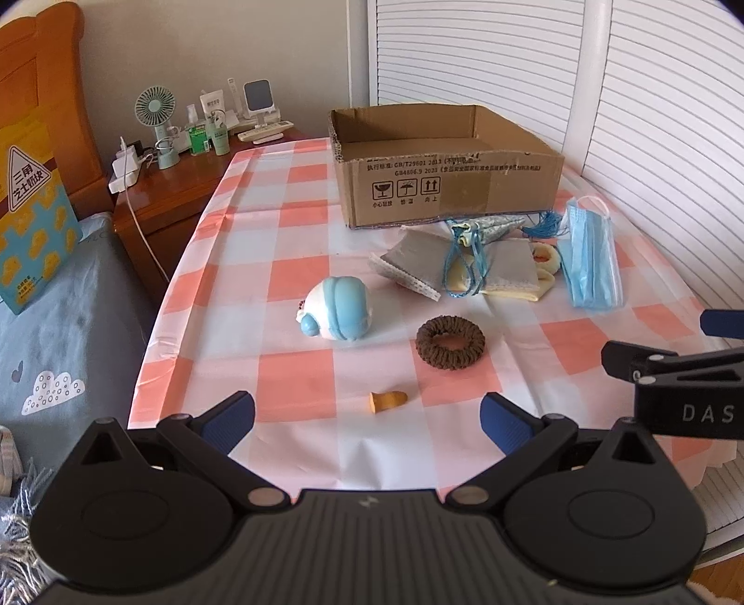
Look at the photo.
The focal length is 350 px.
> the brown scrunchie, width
48 mm
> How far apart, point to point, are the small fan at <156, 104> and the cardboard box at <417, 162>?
704 mm
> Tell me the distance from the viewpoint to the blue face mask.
249 mm
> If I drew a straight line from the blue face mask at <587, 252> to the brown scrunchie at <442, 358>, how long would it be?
161 mm
